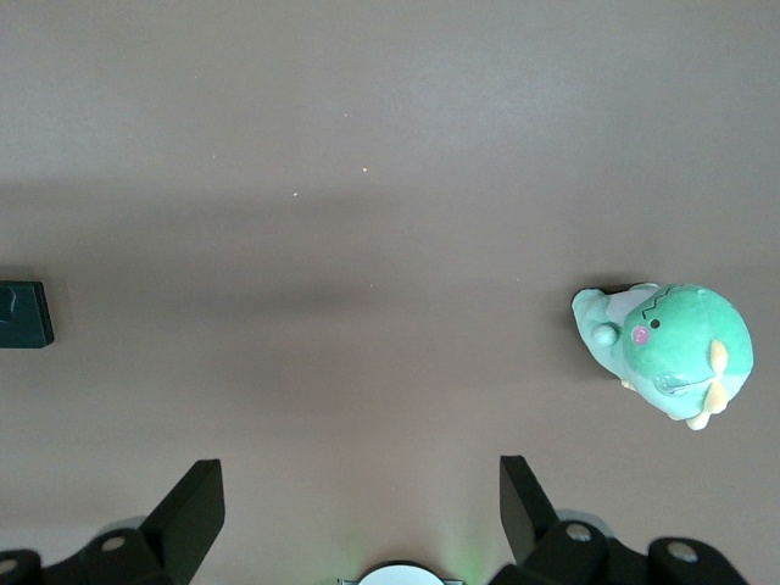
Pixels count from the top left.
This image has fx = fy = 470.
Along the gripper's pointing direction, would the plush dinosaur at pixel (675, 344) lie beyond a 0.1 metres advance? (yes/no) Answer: Yes
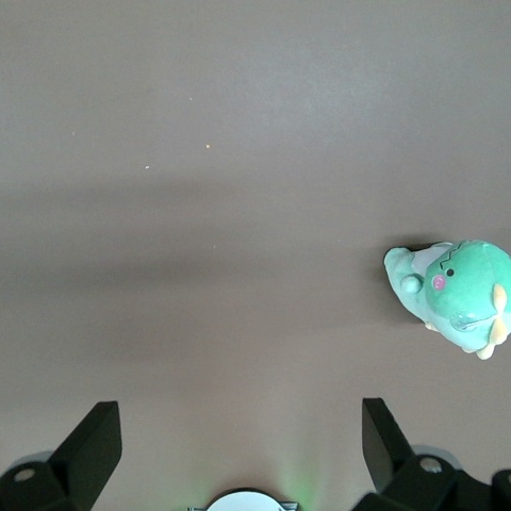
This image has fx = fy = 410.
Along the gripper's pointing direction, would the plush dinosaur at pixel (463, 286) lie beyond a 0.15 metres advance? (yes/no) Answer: Yes
